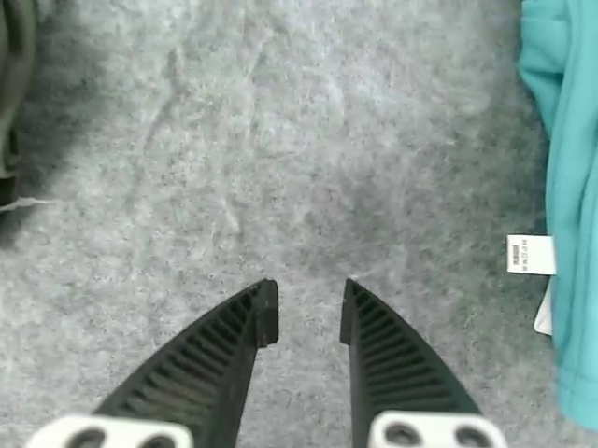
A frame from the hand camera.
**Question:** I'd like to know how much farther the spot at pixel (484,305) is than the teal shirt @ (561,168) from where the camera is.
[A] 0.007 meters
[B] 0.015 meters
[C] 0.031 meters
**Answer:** C

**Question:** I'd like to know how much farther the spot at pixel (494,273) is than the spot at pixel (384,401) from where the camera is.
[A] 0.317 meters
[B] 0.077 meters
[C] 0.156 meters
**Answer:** B

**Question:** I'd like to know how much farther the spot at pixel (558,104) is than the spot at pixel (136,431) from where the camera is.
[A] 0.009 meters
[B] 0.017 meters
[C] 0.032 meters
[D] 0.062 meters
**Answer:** D

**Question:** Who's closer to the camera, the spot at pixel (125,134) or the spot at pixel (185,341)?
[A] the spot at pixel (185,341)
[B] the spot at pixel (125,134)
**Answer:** A

